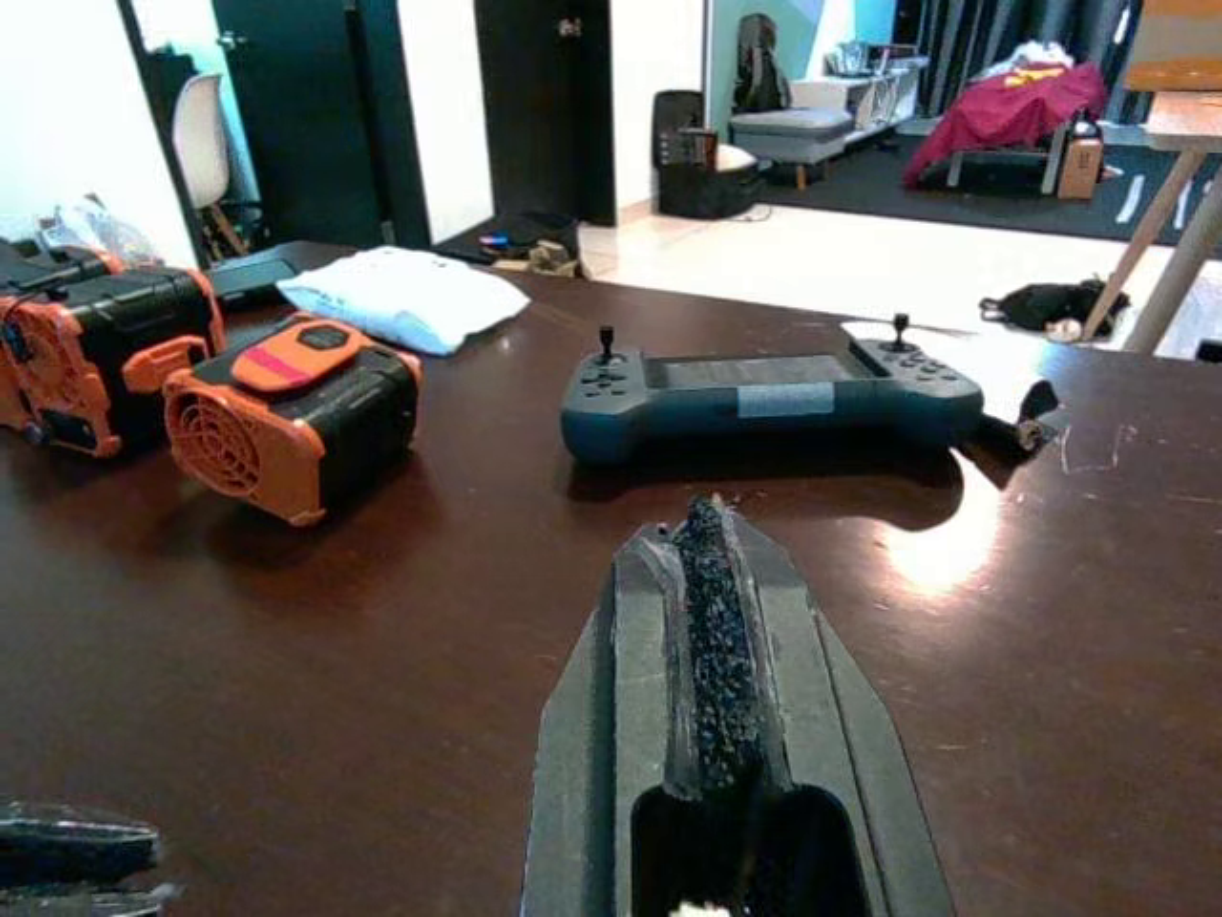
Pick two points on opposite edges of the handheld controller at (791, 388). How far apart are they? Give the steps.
Real size ≈ 20.3 cm
Endpoints: (566, 397), (971, 381)
Size in the image = √((971 − 566)² + (397 − 381)²) = 405 px
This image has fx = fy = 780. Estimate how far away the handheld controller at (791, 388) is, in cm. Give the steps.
Depth = focal length × real size ÷ size in the image = 780 × 20.3 ÷ 405 = 39.1 cm
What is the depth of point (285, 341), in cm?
37.7
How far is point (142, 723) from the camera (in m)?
0.27
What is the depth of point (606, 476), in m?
0.40
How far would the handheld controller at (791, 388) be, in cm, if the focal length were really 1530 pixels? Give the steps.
Depth = focal length × real size ÷ size in the image = 1530 × 20.3 ÷ 405 = 76.7 cm
